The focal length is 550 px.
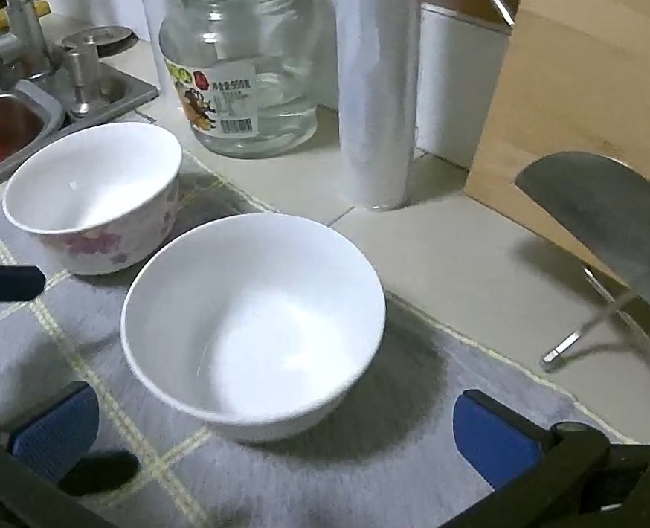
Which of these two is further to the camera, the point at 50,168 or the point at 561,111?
the point at 50,168

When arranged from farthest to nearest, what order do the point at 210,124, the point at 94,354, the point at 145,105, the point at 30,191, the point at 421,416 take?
1. the point at 145,105
2. the point at 210,124
3. the point at 30,191
4. the point at 94,354
5. the point at 421,416

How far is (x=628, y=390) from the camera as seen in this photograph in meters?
0.250

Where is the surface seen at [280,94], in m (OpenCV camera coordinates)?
(-0.029, -0.116, 0.365)

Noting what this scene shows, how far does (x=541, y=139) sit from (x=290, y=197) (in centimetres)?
17.9

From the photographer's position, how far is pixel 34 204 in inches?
12.16

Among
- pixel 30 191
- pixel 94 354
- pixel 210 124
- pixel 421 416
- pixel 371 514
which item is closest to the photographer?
pixel 371 514

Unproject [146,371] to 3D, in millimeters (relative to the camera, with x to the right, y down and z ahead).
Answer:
(-71, 44, 212)

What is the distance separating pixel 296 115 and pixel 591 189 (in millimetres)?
228

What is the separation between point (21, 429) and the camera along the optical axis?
9.0 centimetres

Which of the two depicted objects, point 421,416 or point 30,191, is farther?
point 30,191

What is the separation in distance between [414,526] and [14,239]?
0.312 m

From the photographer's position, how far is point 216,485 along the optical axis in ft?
0.737

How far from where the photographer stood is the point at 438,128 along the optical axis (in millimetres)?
381

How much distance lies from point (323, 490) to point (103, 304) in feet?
0.543

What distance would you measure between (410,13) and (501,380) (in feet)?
0.631

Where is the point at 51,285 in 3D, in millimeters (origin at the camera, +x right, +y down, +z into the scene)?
(-167, 13, 311)

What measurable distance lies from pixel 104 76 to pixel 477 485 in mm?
499

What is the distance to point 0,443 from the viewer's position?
82 mm

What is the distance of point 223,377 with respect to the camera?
26.4cm

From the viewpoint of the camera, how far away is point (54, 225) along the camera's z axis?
32.3 cm

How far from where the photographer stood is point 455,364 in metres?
0.267

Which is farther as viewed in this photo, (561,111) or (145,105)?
(145,105)
